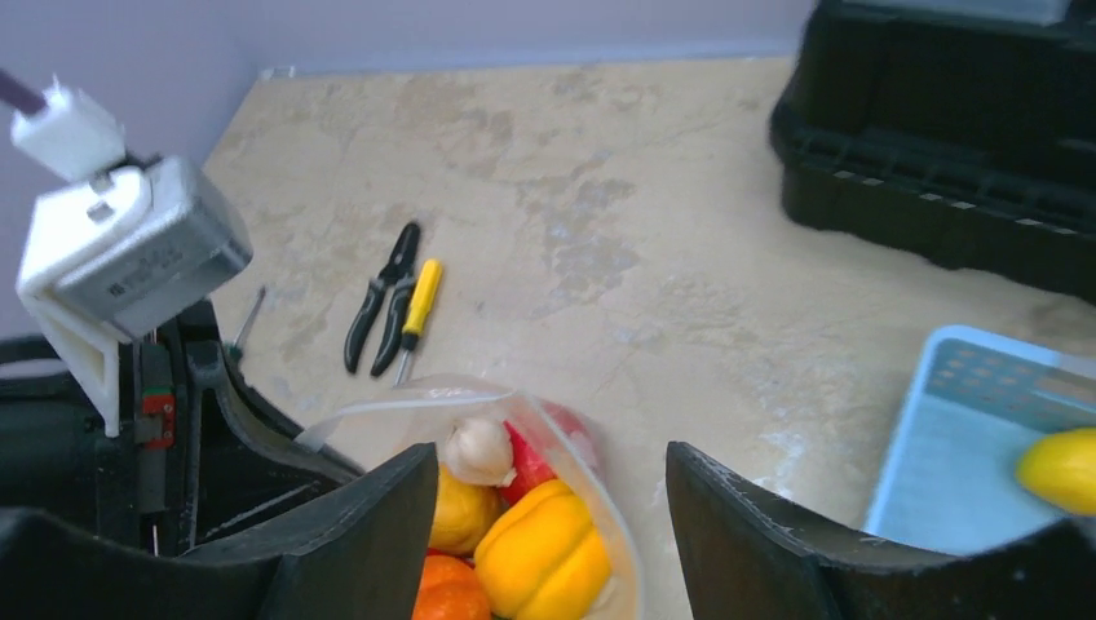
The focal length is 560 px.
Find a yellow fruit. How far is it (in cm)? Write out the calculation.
Position in the image: (1056, 470)
Edges: (1055, 434), (1055, 504)
Size in the image = 504 - 434 = 70 px
Real size ~ 4.2 cm
Depth = focal length * real size / size in the image = 560 * 4.2 / 70 = 33.6 cm
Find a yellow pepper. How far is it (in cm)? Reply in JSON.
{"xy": [542, 558], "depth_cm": 32.2}
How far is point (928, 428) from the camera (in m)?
0.398
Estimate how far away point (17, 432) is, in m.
0.164
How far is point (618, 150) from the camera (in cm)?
59.0
